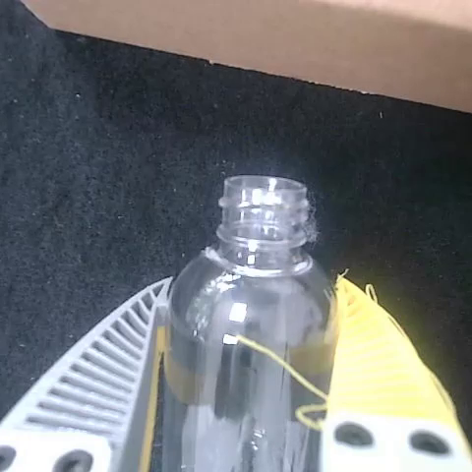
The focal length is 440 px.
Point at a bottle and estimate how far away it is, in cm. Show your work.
Position in the image: (255, 287)
Endpoints: (168, 323), (337, 325)
Size in the image = √((337 − 168)² + (325 − 323)²) = 169 px
Actual size ≈ 4.2 cm
Distance = focal length × actual size / size in the image = 440 × 4.2 / 169 = 10.9 cm
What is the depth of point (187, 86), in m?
0.157
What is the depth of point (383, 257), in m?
0.154
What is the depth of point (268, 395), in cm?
10.2
